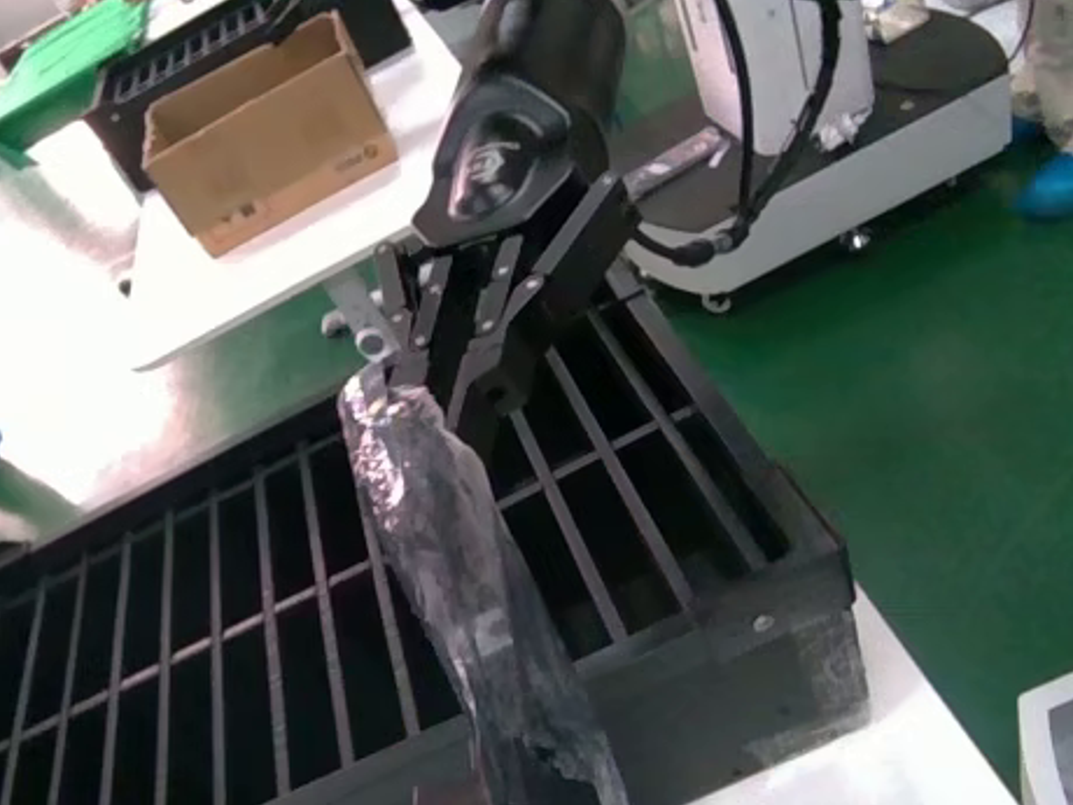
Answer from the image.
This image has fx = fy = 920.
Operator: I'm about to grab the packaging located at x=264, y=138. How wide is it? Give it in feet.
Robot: roughly 1.0 ft
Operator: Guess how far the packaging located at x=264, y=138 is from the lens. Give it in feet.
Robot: roughly 3.9 ft
